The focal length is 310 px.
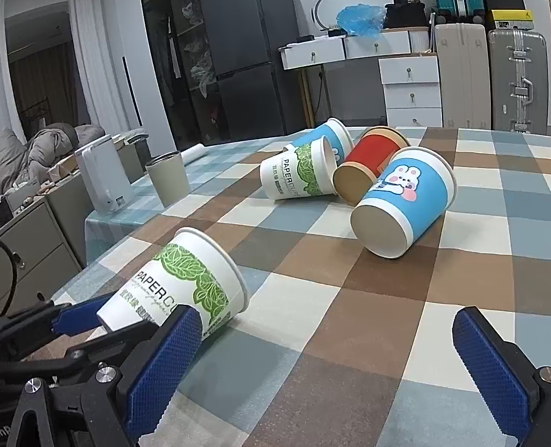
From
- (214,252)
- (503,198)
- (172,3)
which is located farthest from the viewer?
(172,3)

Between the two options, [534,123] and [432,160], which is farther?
[534,123]

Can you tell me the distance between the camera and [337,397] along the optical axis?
14.7cm

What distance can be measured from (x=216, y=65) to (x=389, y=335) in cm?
234.2

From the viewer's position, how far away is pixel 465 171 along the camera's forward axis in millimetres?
336

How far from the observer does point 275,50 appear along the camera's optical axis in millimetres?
1894

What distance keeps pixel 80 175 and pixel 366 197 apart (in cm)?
110.6

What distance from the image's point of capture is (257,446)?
0.434ft

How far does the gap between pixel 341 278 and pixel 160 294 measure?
139 millimetres

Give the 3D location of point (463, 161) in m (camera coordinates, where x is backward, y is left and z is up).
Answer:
(-0.364, -0.260, 0.090)

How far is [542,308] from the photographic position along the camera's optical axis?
0.460ft

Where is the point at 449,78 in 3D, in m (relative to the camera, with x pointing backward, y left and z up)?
(-1.361, -0.938, 0.828)

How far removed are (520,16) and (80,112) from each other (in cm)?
441.6

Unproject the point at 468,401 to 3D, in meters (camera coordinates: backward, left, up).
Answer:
(-0.116, -0.097, -0.095)

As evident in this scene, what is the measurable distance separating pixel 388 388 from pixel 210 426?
0.106 meters

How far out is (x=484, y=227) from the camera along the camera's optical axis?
0.766ft

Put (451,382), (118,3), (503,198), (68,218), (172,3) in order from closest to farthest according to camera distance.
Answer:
1. (451,382)
2. (503,198)
3. (68,218)
4. (172,3)
5. (118,3)

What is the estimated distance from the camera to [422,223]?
0.719 ft

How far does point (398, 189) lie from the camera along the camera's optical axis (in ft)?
0.720

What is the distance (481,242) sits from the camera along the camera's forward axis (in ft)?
0.714

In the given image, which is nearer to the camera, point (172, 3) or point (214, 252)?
point (214, 252)

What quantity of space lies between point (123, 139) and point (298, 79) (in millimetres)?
1463

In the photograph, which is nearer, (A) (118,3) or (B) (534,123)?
(B) (534,123)
